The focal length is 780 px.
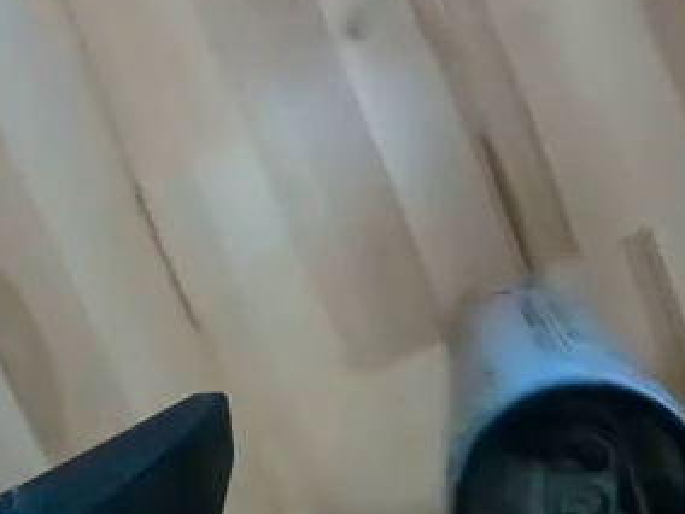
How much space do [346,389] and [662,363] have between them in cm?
12.8

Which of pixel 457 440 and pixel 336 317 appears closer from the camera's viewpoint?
pixel 457 440

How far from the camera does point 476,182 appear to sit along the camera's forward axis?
0.993 ft

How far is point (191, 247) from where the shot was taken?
321 millimetres

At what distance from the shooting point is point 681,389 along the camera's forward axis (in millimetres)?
299

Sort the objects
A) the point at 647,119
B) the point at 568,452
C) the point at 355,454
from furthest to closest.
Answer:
the point at 355,454, the point at 647,119, the point at 568,452

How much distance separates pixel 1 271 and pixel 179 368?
0.081 m

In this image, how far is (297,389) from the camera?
0.321 m

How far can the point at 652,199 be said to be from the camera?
0.294m

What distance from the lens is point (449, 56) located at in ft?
0.982

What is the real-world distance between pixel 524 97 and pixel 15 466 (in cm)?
25.7

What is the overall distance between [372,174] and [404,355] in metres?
0.073

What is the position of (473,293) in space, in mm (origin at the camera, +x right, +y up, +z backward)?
(53, -14, -307)

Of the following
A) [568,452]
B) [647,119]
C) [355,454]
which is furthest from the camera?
[355,454]

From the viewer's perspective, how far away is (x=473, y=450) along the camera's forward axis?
0.159 m

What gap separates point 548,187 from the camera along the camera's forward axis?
0.980 feet

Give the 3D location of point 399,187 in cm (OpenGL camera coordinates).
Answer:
(2.3, 2.7, -30.7)

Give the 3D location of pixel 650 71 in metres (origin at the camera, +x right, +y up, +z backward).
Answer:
(0.117, 0.070, -0.289)

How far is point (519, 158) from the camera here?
0.299 metres

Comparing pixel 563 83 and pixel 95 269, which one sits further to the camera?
pixel 95 269

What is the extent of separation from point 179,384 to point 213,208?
0.240 feet

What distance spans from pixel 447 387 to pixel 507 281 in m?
0.049

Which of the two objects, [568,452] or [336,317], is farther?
[336,317]
